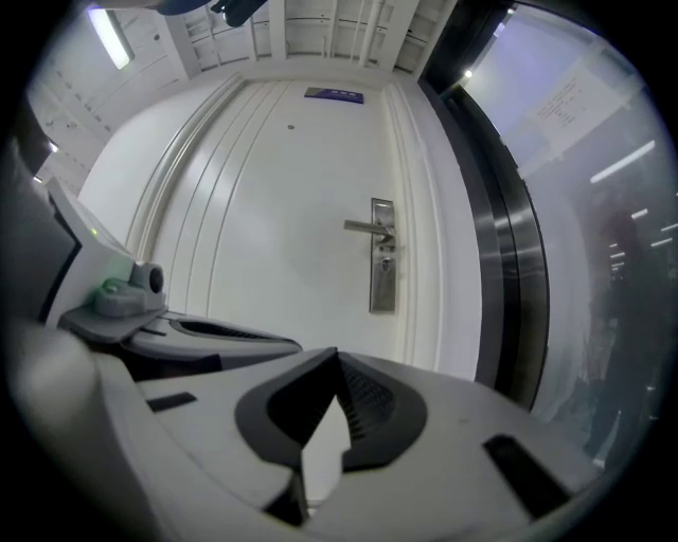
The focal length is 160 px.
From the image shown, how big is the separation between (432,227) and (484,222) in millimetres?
236

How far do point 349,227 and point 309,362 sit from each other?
1.018ft

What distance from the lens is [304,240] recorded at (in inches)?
15.78

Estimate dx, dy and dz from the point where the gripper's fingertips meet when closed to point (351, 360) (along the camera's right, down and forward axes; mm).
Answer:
(14, 3, -17)

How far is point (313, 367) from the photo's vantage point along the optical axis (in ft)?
0.258

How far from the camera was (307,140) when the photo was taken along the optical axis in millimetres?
458

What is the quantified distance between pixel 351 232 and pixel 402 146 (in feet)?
1.272

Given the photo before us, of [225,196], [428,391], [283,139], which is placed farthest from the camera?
[283,139]

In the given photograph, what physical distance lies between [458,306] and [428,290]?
4.63 inches

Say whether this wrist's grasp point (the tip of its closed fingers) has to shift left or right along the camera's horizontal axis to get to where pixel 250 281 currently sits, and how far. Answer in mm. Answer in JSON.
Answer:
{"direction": "left", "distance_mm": 213}

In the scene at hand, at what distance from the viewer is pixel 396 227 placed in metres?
0.430

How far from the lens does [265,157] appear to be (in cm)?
42.9

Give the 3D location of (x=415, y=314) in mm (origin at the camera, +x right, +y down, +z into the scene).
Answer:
(192, 115, 371)

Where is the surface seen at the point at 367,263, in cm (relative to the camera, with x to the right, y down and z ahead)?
(7.3, -1.6, 41.4)

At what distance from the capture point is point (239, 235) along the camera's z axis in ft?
1.249

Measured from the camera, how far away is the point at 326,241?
1.341 ft

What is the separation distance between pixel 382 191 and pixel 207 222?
0.532 meters

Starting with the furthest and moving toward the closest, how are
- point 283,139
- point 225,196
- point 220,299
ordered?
point 283,139
point 225,196
point 220,299

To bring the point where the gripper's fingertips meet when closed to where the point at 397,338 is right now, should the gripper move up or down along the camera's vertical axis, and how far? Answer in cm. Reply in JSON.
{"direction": "down", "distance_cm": 12.7}

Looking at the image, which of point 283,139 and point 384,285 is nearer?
point 384,285

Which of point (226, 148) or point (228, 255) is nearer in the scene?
point (228, 255)

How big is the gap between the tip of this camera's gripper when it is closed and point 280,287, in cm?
30.1

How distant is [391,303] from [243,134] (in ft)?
2.522

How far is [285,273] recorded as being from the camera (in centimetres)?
38.2

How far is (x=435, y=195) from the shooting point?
42.0 cm

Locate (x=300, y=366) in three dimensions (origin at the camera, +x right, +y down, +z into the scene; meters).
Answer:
(-0.021, 0.053, 0.078)

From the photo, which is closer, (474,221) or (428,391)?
(428,391)
